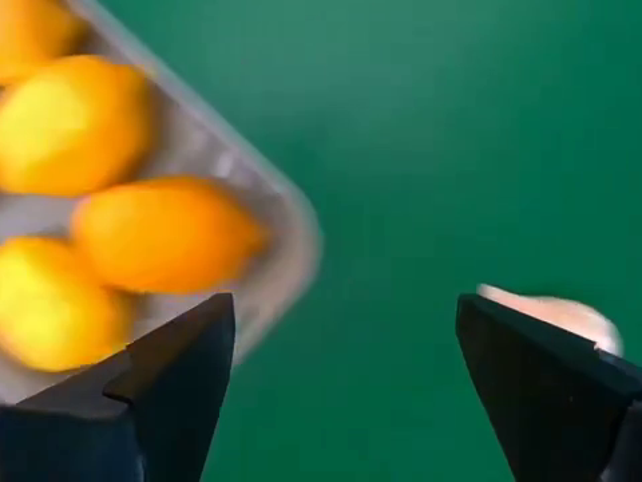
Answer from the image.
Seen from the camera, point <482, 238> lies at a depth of 22.7 cm.
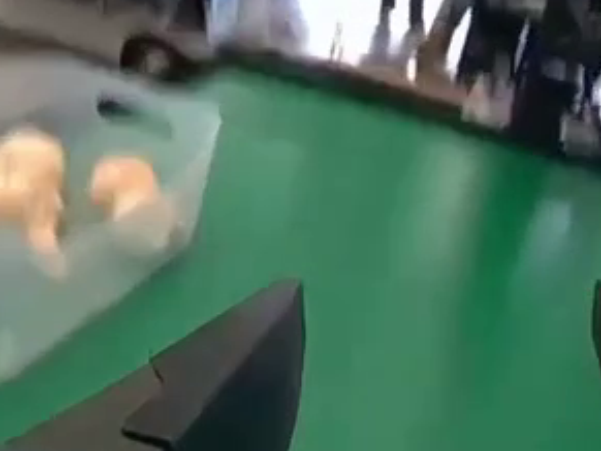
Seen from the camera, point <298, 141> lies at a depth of 61.7 cm.
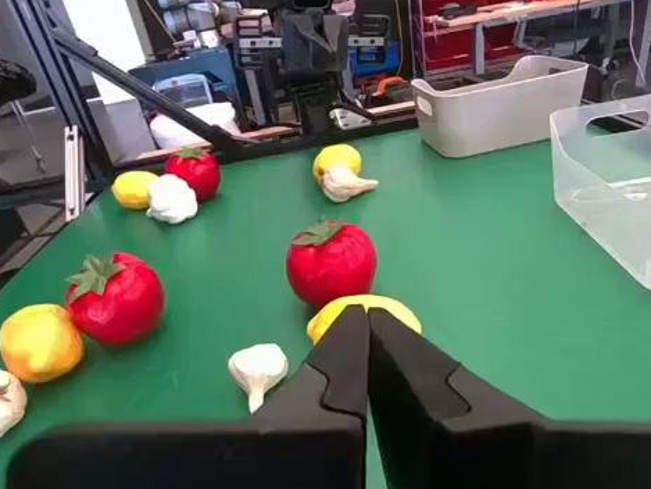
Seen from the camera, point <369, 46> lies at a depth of 55.2 cm.
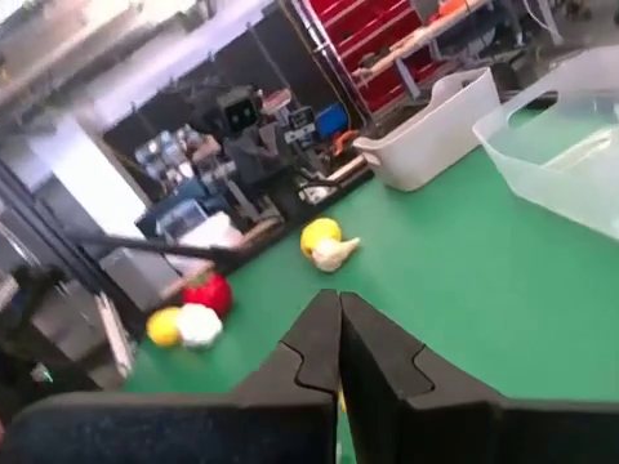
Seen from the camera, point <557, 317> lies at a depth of 28.7 cm.
